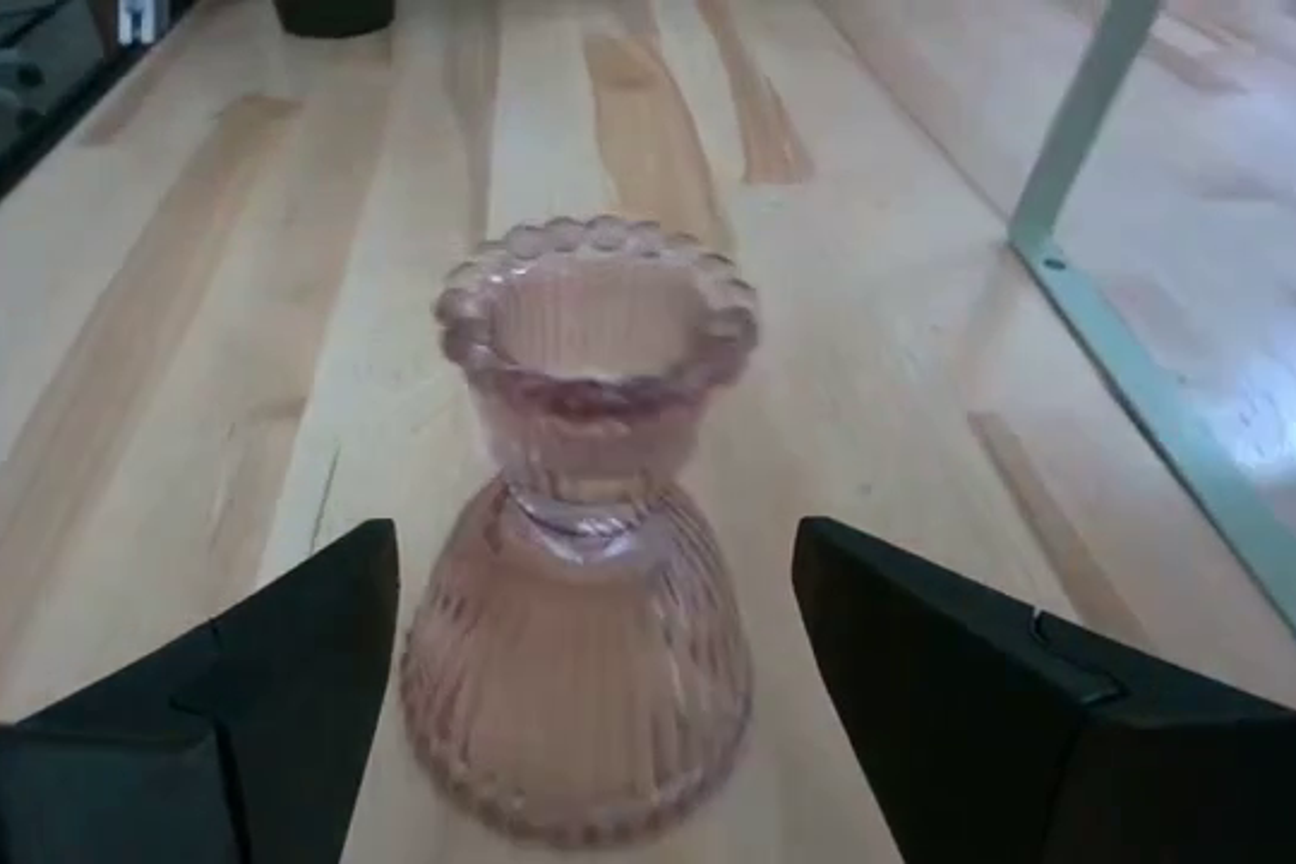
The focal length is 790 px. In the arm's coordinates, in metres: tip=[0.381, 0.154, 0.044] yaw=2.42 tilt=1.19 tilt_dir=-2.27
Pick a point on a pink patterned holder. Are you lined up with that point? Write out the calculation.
Pink patterned holder: pixel (514, 728)
Spot straight below the gripper: (618, 563)
Gap right in the picture ≈ -0.019 m
Gap up in the picture ≈ -0.002 m
Picture right, in the arm's axes = (cos(yaw), sin(yaw)) = (cos(2.42), sin(2.42)) = (-0.751, 0.661)
Picture up, in the arm's axes = (-sin(yaw), cos(yaw)) = (-0.661, -0.751)
Move = gap right * picture right + gap up * picture up = -0.019 * (-0.751, 0.661) + (-0.002) * (-0.661, -0.751) = (0.016, -0.011) m
Target = tip + move = (0.381, 0.154) + (0.016, -0.011) = (0.397, 0.143) m
Distance to move = sqrt(0.016^2 + (-0.011)^2) = 0.019 m
Lined up (within 0.02 m)? 0.019 < 0.02, so yes
